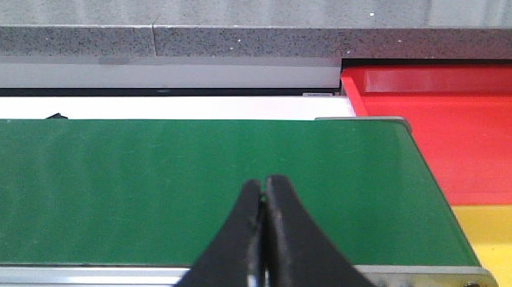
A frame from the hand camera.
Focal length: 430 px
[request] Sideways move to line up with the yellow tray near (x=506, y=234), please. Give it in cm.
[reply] 18.2 to the right
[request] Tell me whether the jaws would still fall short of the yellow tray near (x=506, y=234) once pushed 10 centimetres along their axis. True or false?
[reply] True.
